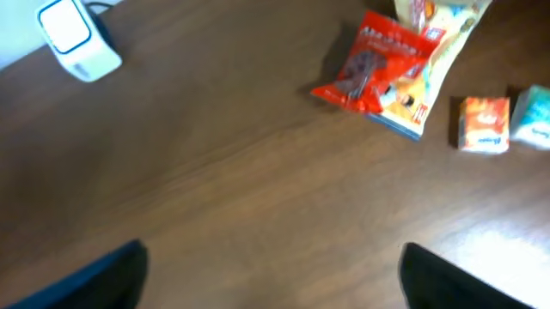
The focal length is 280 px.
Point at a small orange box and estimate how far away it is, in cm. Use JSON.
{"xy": [483, 124], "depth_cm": 38.1}
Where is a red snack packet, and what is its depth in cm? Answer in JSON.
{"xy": [377, 73], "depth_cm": 37.7}
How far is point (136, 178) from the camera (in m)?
0.493
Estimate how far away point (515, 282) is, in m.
0.365
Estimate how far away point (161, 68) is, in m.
0.529
